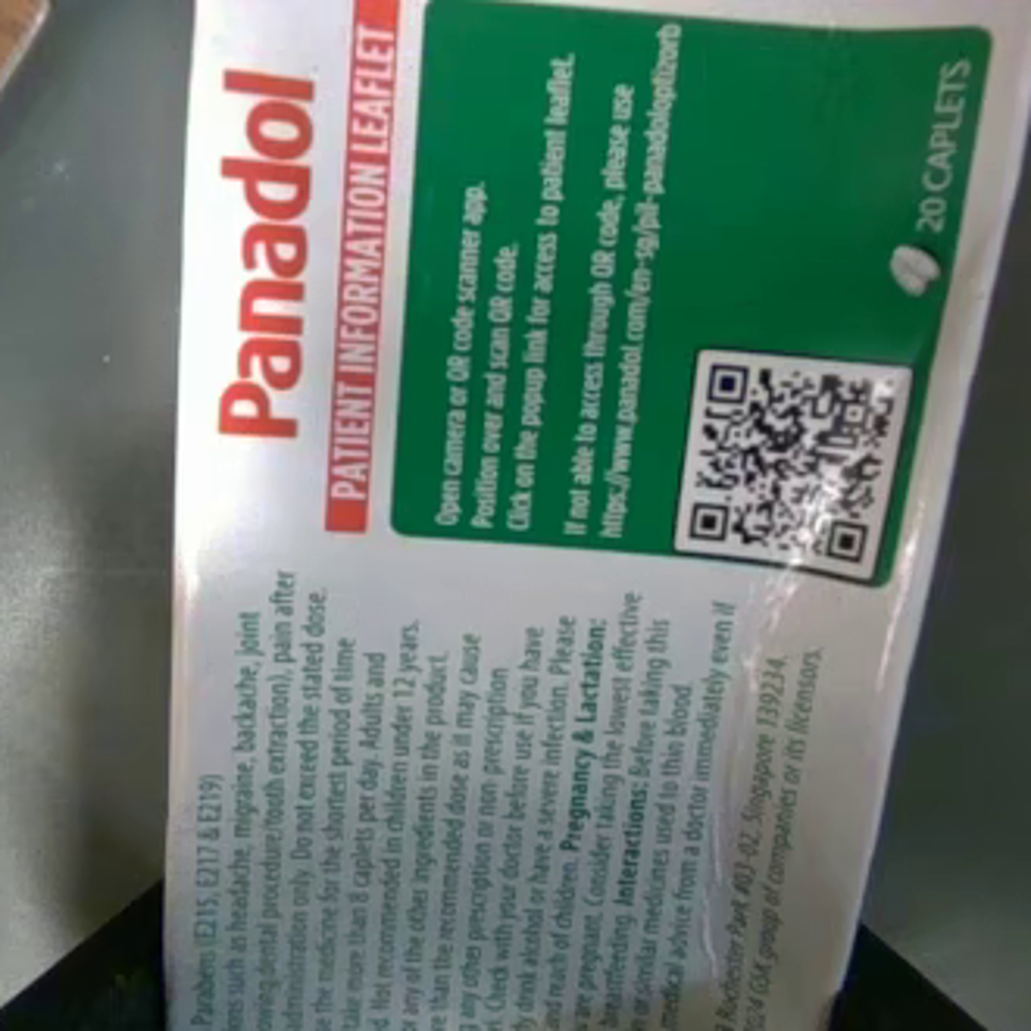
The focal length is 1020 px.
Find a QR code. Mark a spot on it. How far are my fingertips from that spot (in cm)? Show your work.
Where the fingertips would meet: pixel (457, 921), depth ≈ 9.5 cm
QR code: pixel (795, 426), depth ≈ 6.0 cm
Ahead = object depth - fingertip depth = 6.0 - 9.5 = -3.5 cm
Right of the fingertips ≈ 2.0 cm
Down from the fingertips ≈ -4.2 cm
Total distance = √(ahead² + right² + down²) = √((-3.5)² + 2.0² + (-4.2)²) = 5.8 cm
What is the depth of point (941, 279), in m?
0.059
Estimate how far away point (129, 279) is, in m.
0.086
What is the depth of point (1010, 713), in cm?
9.4
